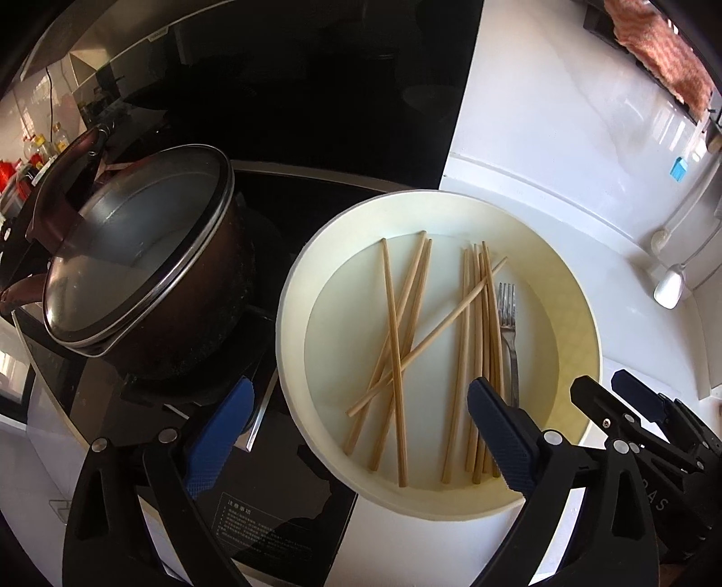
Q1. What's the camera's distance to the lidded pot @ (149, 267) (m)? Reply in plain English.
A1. As far as I can tell, the lidded pot @ (149, 267) is 0.231 metres from the camera.

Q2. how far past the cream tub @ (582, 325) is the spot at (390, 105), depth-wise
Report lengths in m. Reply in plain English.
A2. Depth-wise, the spot at (390, 105) exceeds the cream tub @ (582, 325) by 0.056 metres.

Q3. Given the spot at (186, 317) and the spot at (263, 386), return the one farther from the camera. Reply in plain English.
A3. Of the spot at (186, 317) and the spot at (263, 386), the more remote from the camera is the spot at (263, 386).

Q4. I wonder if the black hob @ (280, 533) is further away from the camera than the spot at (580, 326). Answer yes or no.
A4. no

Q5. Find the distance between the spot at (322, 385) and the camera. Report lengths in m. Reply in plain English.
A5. The estimated depth of the spot at (322, 385) from the camera is 0.221 metres.

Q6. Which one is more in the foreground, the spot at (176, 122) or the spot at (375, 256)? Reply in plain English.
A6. Comparing how far the spot at (176, 122) and the spot at (375, 256) are from the camera, the nearer is the spot at (375, 256).

